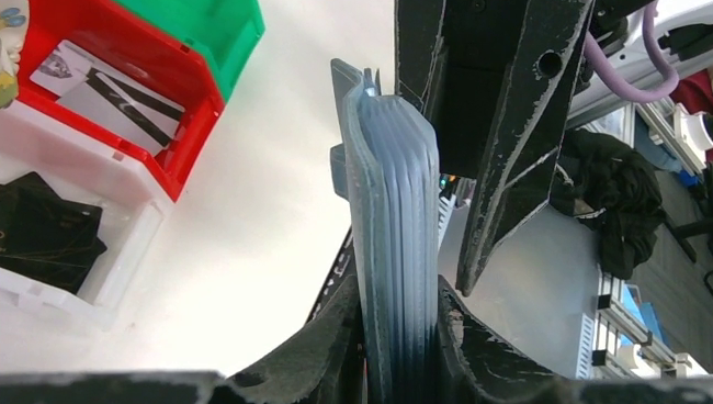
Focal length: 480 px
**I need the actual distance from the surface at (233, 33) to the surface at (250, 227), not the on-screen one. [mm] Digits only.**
222

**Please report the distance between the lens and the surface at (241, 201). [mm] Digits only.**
517

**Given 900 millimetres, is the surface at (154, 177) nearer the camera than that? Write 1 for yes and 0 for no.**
1

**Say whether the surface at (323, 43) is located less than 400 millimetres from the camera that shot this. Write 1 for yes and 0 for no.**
0

